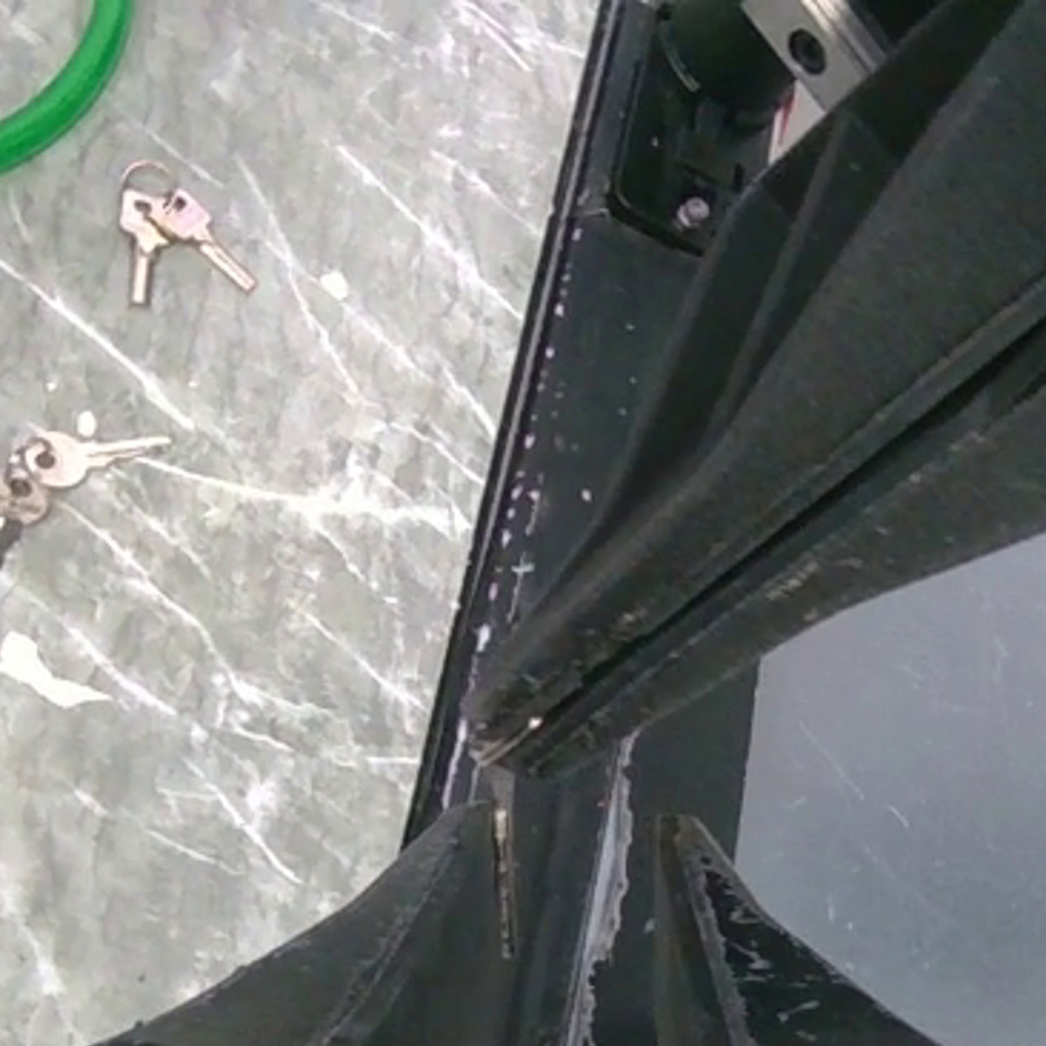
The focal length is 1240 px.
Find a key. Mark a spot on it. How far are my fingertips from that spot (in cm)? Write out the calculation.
Where the fingertips would meet: at (575, 838), depth ≈ 14.9 cm
Key: at (178, 215), depth ≈ 42.1 cm
Forward = object depth - fingertip depth = 42.1 - 14.9 = 27.2 cm
Right of the fingertips ≈ -14.7 cm
Down from the fingertips ≈ -18.1 cm
Total distance = √(forward² + right² + down²) = √(27.2² + (-14.7)² + (-18.1)²) = 35.8 cm
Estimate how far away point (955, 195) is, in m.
0.101
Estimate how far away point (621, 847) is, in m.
0.448
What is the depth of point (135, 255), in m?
0.411
